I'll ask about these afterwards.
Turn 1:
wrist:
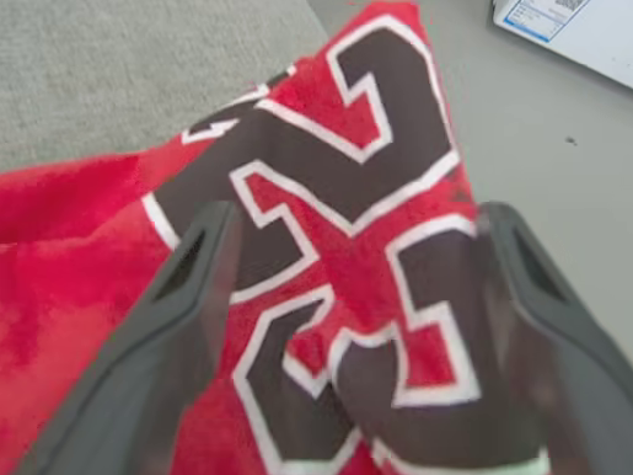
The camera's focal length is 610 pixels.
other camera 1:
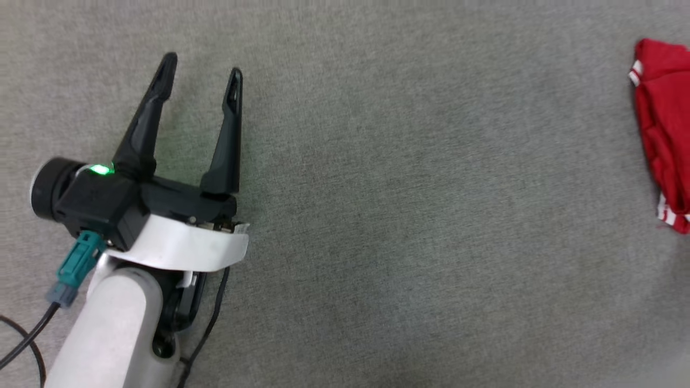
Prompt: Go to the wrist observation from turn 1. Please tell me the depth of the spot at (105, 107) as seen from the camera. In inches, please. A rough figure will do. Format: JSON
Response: {"value_in": 7}

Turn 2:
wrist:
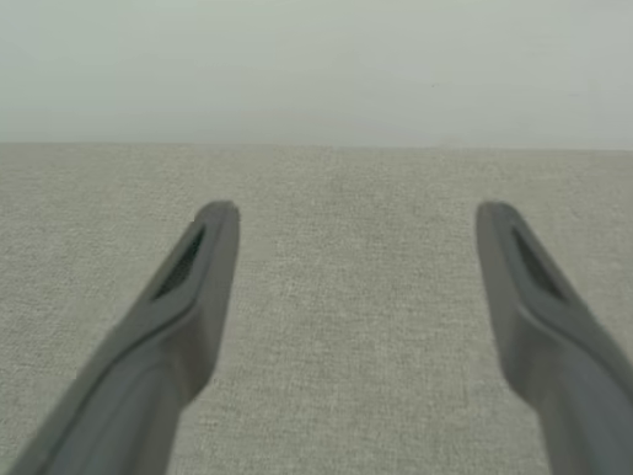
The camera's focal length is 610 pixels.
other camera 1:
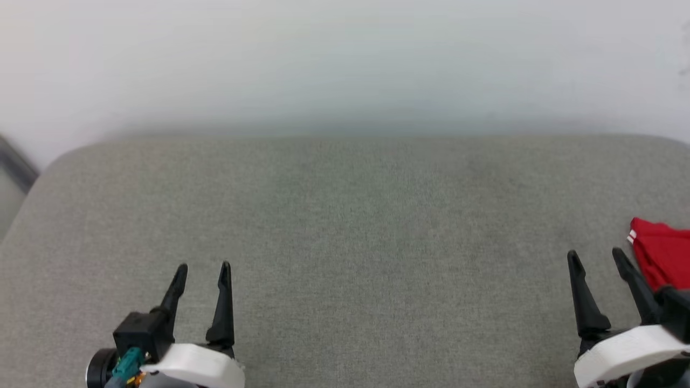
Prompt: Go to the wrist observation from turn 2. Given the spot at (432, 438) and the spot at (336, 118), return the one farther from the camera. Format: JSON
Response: {"value": "spot at (336, 118)"}

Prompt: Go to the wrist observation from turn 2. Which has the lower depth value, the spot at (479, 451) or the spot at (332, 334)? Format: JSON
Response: {"value": "spot at (479, 451)"}

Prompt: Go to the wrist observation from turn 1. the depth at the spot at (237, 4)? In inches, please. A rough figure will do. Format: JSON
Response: {"value_in": 9}

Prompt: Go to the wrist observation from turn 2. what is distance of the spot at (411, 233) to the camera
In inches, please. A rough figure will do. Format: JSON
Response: {"value_in": 15}

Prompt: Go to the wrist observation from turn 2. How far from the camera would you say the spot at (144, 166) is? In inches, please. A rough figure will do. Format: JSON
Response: {"value_in": 19}

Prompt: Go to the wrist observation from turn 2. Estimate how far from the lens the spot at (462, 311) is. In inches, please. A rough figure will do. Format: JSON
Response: {"value_in": 12}

